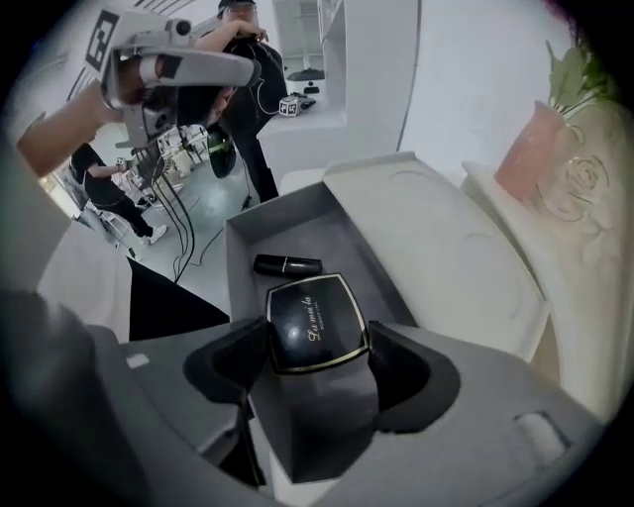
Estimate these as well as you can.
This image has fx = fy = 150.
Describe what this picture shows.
A gripper holds a black, gold-edged compact over an open grey box with a dark tube inside, while people and equipment are visible in the background.

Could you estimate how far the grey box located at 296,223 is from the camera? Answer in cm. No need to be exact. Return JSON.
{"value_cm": 19}

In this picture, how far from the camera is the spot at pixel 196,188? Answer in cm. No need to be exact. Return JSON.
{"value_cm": 179}

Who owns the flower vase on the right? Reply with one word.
Unknown

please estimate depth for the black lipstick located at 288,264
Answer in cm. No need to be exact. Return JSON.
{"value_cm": 15}

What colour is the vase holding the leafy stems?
Pink

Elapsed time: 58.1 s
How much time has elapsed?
58.1 s

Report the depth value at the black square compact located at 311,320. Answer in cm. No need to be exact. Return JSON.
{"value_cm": 9}

